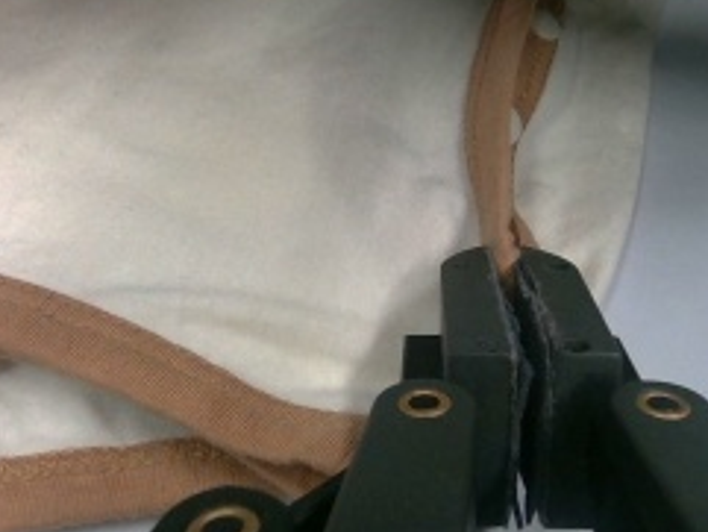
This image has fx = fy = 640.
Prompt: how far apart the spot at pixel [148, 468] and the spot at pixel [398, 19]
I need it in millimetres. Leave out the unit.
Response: 113

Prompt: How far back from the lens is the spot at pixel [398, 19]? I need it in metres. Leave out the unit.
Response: 0.153

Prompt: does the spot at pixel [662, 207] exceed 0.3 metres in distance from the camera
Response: no

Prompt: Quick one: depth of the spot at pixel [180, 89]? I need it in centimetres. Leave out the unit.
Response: 14.1

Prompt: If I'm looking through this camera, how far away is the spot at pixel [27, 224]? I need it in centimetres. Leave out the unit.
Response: 12.4

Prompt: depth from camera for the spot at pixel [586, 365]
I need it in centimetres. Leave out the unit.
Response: 7.3

